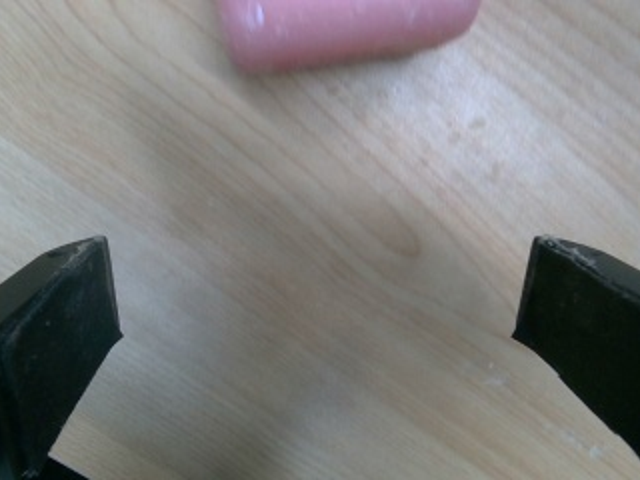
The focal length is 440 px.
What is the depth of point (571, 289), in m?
0.08
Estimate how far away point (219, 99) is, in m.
0.11
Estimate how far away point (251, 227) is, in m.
0.12
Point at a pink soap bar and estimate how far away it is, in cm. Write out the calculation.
Location: (287, 35)
Edges: (227, 36), (455, 36)
Apparent size = 455 − 227 = 228 px
Actual size ≈ 4.6 cm
Depth = focal length × actual size ÷ apparent size = 440 × 4.6 ÷ 228 = 8.9 cm
